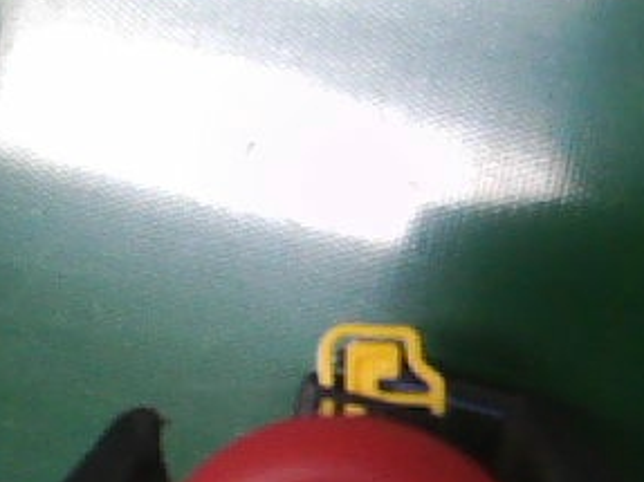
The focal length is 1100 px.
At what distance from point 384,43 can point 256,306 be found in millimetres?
45

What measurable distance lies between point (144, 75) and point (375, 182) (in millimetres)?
41

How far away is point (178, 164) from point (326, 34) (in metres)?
0.031

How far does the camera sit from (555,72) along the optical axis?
16.4 centimetres

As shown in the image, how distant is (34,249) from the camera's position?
0.179m

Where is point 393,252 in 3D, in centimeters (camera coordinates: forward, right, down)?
(16.8, 1.1, 0.2)

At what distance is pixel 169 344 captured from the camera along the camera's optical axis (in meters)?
0.175

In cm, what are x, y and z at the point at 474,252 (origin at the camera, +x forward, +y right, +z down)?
(16.6, 2.3, 0.2)

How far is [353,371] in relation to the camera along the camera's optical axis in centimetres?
11.6

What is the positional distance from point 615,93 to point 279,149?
0.169 ft

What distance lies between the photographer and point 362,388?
0.378 feet

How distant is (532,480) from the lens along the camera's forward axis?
0.350 ft

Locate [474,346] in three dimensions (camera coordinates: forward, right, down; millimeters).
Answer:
(166, 23, 16)

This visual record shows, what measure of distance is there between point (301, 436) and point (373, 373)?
0.86 inches

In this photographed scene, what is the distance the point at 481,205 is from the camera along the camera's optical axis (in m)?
0.166

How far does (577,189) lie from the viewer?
16.3cm

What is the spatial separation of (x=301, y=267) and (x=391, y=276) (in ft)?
0.046

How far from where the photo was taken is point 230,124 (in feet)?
0.569
